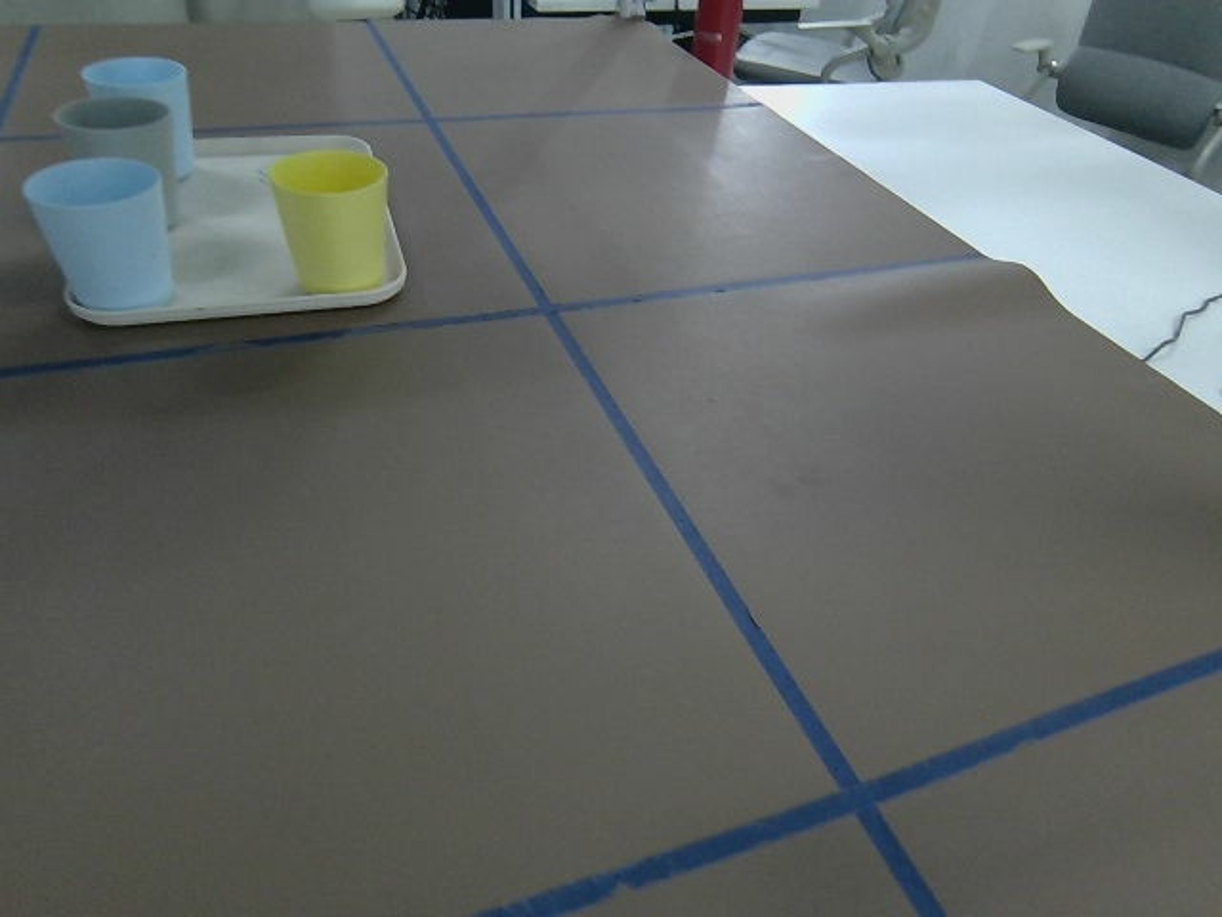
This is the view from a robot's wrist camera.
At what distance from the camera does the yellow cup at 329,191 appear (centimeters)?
~61.5 centimeters
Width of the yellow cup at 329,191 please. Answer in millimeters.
~65 millimeters
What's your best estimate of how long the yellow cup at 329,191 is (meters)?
~0.098 meters
